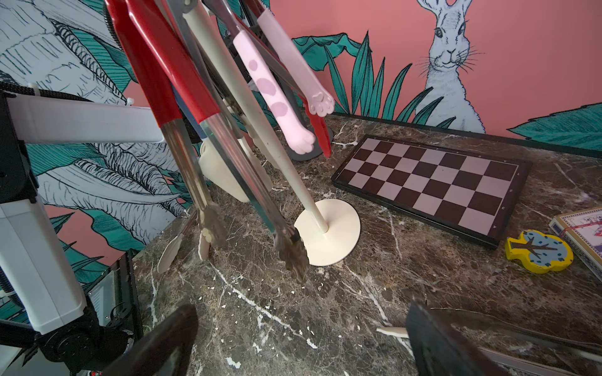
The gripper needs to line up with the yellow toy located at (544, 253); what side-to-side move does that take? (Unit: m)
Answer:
0.300 to the right
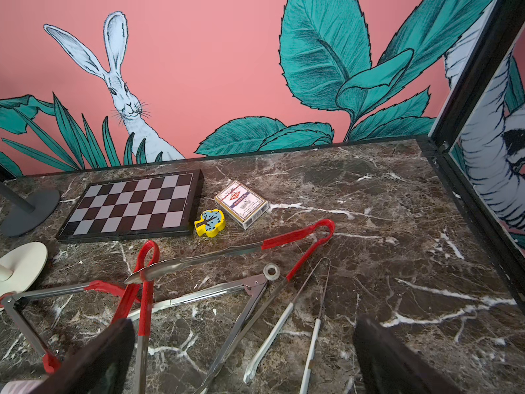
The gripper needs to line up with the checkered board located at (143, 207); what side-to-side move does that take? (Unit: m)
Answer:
0.194 to the left
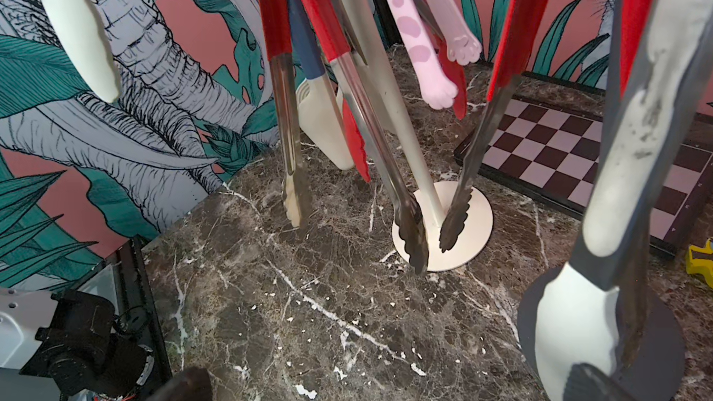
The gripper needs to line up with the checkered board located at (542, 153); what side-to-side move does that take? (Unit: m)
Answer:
0.213 to the right
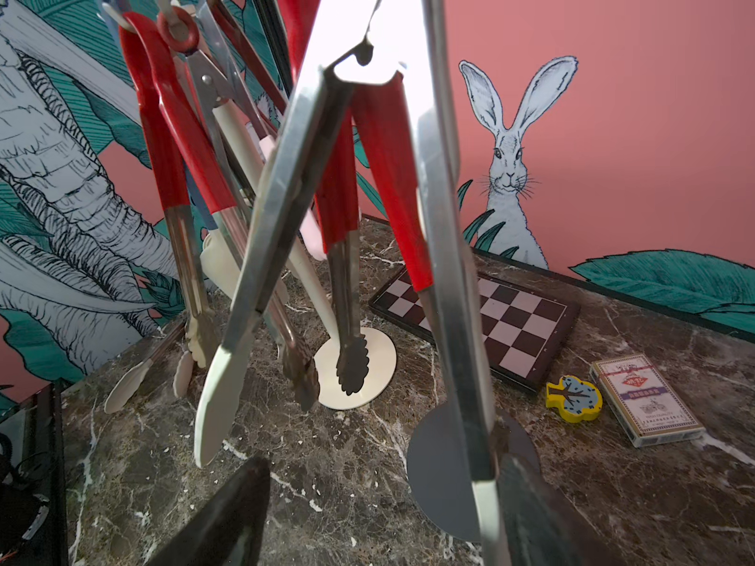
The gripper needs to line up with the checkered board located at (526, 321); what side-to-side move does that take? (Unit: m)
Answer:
0.199 to the right
